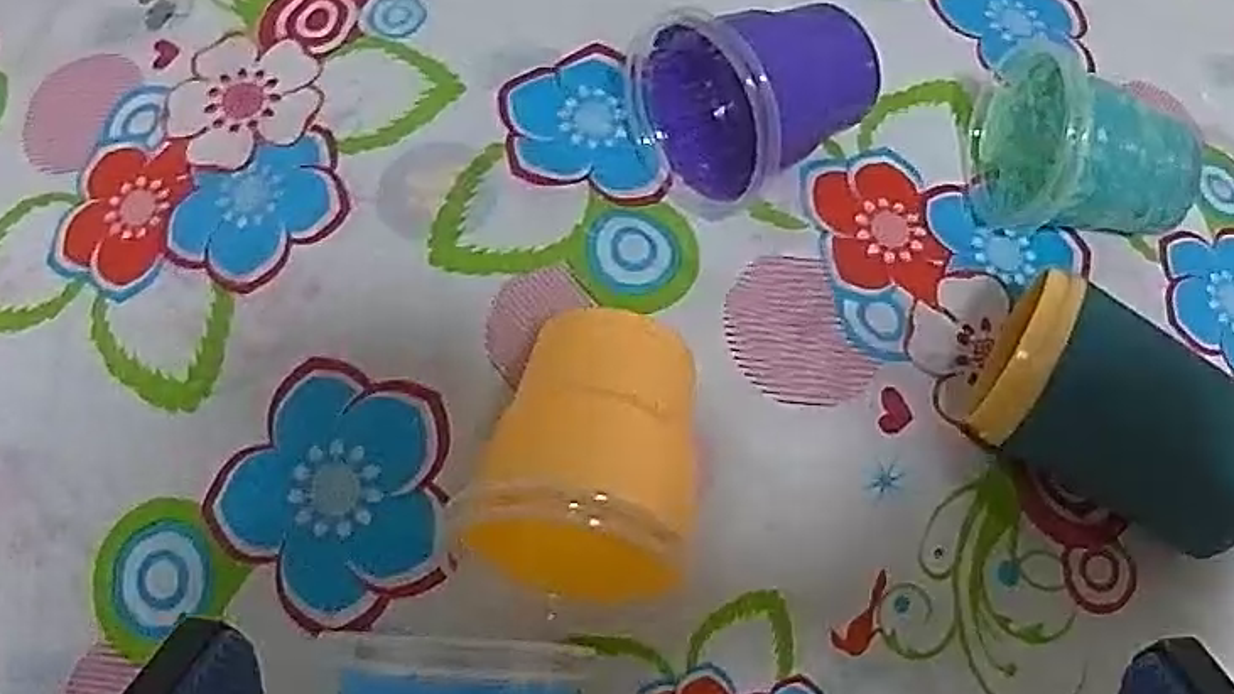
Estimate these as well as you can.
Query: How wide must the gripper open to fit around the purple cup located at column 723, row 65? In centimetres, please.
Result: 6.1
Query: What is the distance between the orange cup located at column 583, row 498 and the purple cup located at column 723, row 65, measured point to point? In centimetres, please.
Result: 19.0
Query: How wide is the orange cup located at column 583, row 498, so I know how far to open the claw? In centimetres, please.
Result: 6.0
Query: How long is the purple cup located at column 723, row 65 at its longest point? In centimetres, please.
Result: 9.2
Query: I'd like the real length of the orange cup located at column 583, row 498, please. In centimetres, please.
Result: 9.1
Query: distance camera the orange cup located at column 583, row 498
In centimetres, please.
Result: 26.2
